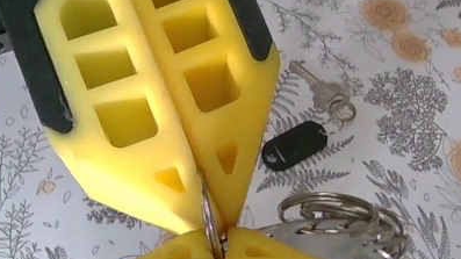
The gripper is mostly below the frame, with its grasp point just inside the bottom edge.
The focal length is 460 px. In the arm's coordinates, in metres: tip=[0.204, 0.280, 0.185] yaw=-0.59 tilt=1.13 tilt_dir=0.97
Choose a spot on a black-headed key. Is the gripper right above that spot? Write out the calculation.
Black-headed key: pixel (294, 146)
Spot straight below the gripper: below the picture
Offset right in the picture ≈ 0.055 m
Offset up in the picture ≈ 0.125 m
Picture right, in the arm's axes = (cos(yaw), sin(yaw)) = (cos(-0.59), sin(-0.59)) = (0.831, -0.556)
Picture up, in the arm's axes = (-sin(yaw), cos(yaw)) = (0.556, 0.831)
Move = offset right · picture right + offset up · picture up = 0.055 · (0.831, -0.556) + 0.125 · (0.556, 0.831) = (0.115, 0.073) m
Goal = tip + move = (0.204, 0.280) + (0.115, 0.073) = (0.319, 0.353) m
Length of the move = √(0.115² + 0.073²) = 0.136 m
Lined up (within 0.02 m)? 0.136 ≥ 0.02, so no
